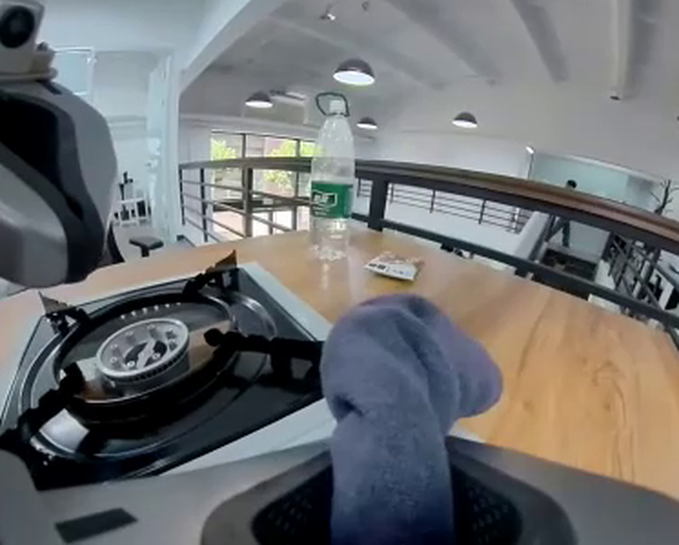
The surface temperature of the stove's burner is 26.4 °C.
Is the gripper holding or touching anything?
Apparently a bluish-grey cloth

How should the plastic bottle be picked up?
Grip it gently around the body or lift it by the loop at its top, so the thin plastic isn't crushed.

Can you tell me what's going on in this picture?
A gas stove, a clear plastic bottle with a green label and a small packet sit on a wooden surface near a railing, with a bluish-grey cloth in the foreground.

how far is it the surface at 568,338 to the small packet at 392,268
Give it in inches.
13.2

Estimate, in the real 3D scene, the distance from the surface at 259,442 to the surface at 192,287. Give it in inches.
6.4

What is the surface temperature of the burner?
26.4 °C

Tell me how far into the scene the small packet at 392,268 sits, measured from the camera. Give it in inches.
20.2

